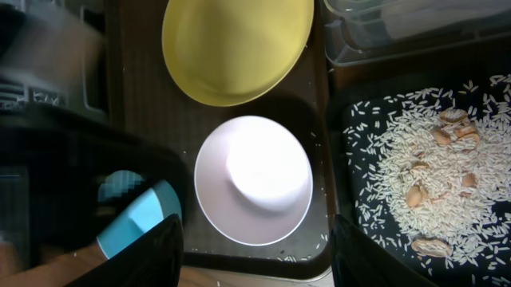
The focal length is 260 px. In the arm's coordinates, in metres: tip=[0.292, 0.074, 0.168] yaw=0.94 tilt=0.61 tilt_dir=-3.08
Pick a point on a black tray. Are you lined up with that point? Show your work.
Black tray: pixel (476, 70)
Where the gripper would land if it went straight down: (326, 183)
Offset right in the picture ~ 0.118 m
Offset up in the picture ~ 0.098 m
Picture right, in the arm's axes = (cos(yaw), sin(yaw)) = (cos(0.94), sin(0.94)) = (0.590, 0.808)
Picture up, in the arm's axes = (-sin(yaw), cos(yaw)) = (-0.808, 0.590)
Move = offset right * picture right + offset up * picture up = 0.118 * (0.590, 0.808) + 0.098 * (-0.808, 0.590) = (-0.010, 0.153) m
New position = tip + move = (0.292, 0.074) + (-0.010, 0.153) = (0.282, 0.227) m
Length of the move = sqrt((-0.010)**2 + 0.153**2) = 0.153 m
Lined up (within 0.02 m)? 0.153 >= 0.02, so no
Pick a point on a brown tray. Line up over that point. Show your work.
Brown tray: pixel (153, 111)
Where the gripper would land if it went straight down: (326, 183)
Offset right in the picture ~ -0.227 m
Offset up in the picture ~ 0.083 m
Picture right, in the arm's axes = (cos(yaw), sin(yaw)) = (cos(0.94), sin(0.94)) = (0.590, 0.808)
Picture up, in the arm's axes = (-sin(yaw), cos(yaw)) = (-0.808, 0.590)
Move = offset right * picture right + offset up * picture up = -0.227 * (0.590, 0.808) + 0.083 * (-0.808, 0.590) = (-0.201, -0.134) m
New position = tip + move = (0.292, 0.074) + (-0.201, -0.134) = (0.091, -0.060) m
Length of the move = sqrt((-0.201)**2 + (-0.134)**2) = 0.242 m
Lined up already (within 0.02 m)? 0.242 >= 0.02, so no
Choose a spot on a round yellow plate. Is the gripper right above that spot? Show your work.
Round yellow plate: pixel (235, 40)
Where the gripper would land if it went straight down: (326, 183)
Offset right in the picture ~ -0.101 m
Offset up in the picture ~ 0.159 m
Picture right, in the arm's axes = (cos(yaw), sin(yaw)) = (cos(0.94), sin(0.94)) = (0.590, 0.808)
Picture up, in the arm's axes = (-sin(yaw), cos(yaw)) = (-0.808, 0.590)
Move = offset right * picture right + offset up * picture up = -0.101 * (0.590, 0.808) + 0.159 * (-0.808, 0.590) = (-0.188, 0.012) m
New position = tip + move = (0.292, 0.074) + (-0.188, 0.012) = (0.104, 0.086) m
Length of the move = sqrt((-0.188)**2 + 0.012**2) = 0.188 m
Lined up (within 0.02 m)? 0.188 >= 0.02, so no
